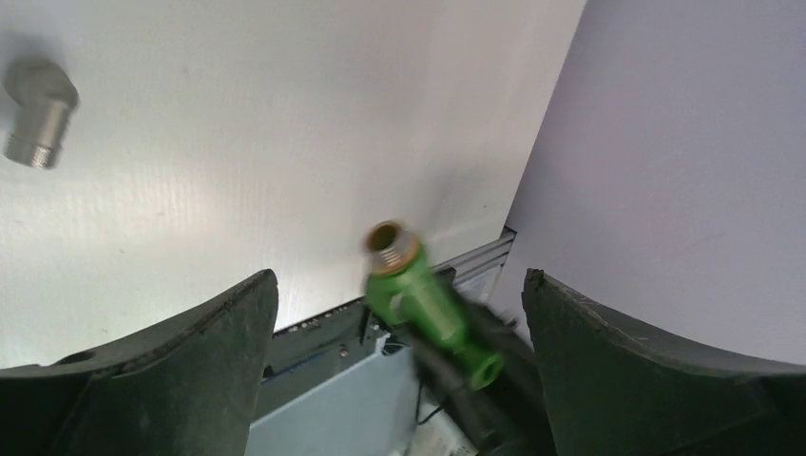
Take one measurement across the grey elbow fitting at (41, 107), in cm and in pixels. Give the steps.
Real size ≈ 5.8 cm
Edge pixels: (41, 55), (41, 168)
Apparent size = 168 − 55 = 113 px
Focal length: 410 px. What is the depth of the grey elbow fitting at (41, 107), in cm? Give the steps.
Depth = focal length × real size / apparent size = 410 × 5.8 / 113 = 21.0 cm
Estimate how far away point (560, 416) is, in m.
0.113
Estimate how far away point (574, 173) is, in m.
0.719
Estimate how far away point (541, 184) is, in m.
0.763
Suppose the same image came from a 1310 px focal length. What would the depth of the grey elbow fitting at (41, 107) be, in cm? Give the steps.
Depth = focal length × real size / apparent size = 1310 × 5.8 / 113 = 67.2 cm
